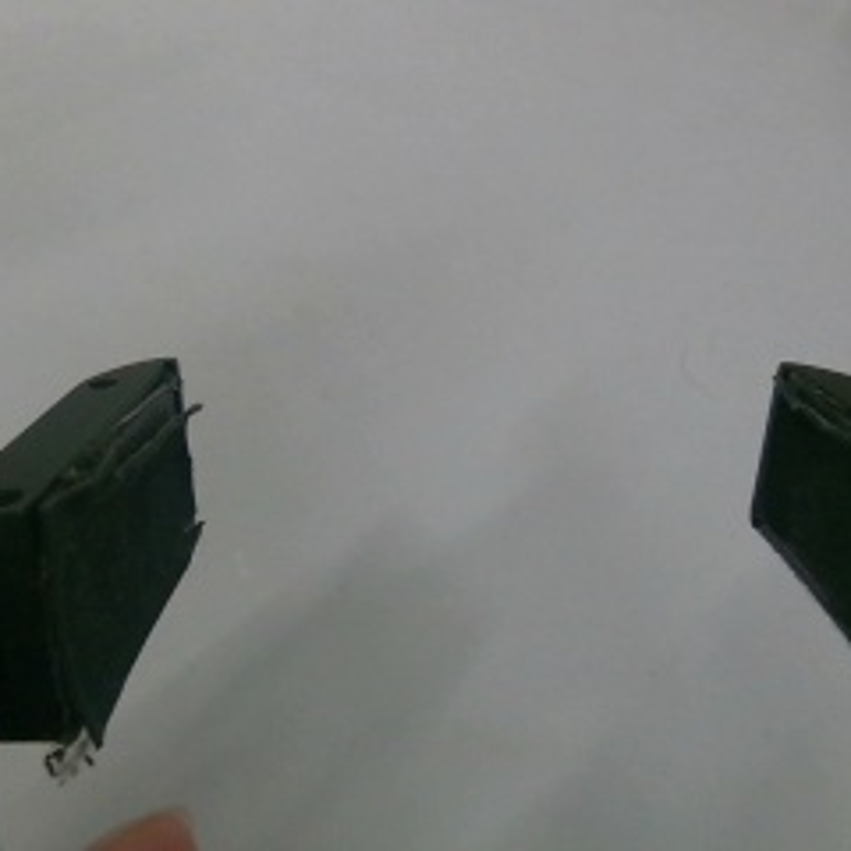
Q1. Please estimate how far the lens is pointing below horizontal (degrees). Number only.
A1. 58

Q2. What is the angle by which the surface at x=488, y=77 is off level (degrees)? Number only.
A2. 0

